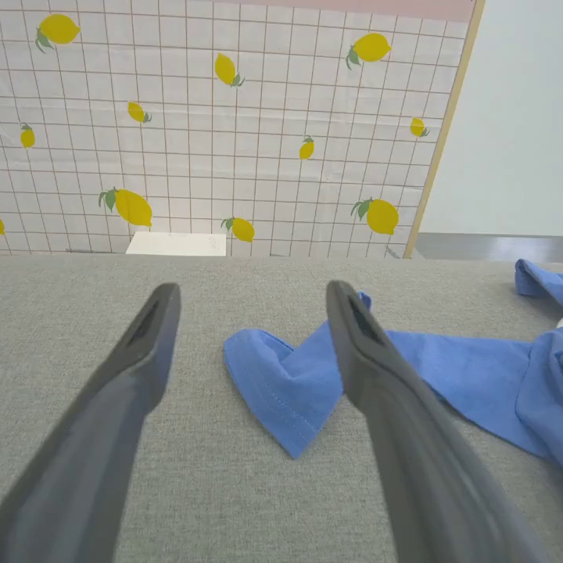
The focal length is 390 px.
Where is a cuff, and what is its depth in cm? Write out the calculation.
Position in the image: (285, 390)
Edges: (245, 330), (304, 449)
Apparent size = sqrt((304 - 245)**2 + (449 - 330)**2) = 133 px
True size ~ 8.4 cm
Depth = focal length * true size / apparent size = 390 * 8.4 / 133 = 24.6 cm
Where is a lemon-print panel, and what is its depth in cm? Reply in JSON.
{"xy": [170, 116], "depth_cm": 81.5}
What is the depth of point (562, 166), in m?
1.082
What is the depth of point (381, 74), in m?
0.782
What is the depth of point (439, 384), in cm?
25.6
